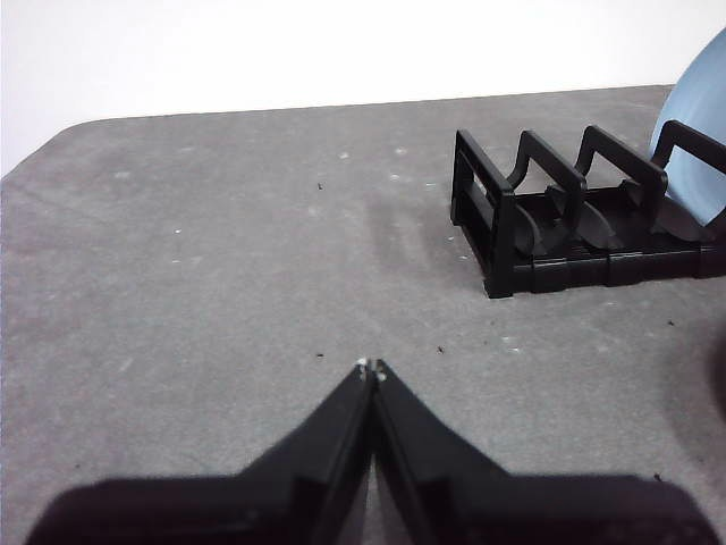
Query: What's the distance from my viewpoint to point (500, 326)?
Result: approx. 32.6cm
Query: From this vantage point, how far off is point (508, 378)?
Result: approx. 28.8cm
Query: For this image, is point (272, 455) less than 20cm away from the camera? Reply YES or NO.
Result: YES
Query: Which has more distance from the camera: point (503, 66) or point (459, 159)?
Result: point (503, 66)
